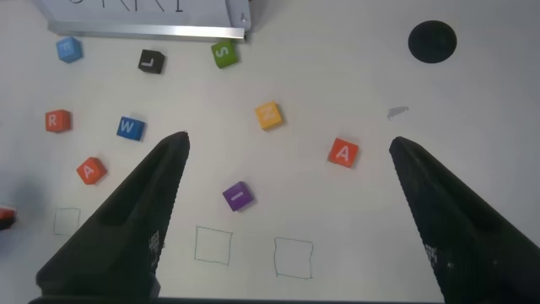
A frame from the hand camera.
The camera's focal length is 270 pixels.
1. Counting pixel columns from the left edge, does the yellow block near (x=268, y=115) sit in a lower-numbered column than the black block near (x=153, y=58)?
no
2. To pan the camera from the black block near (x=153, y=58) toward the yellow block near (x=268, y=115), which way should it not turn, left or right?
left
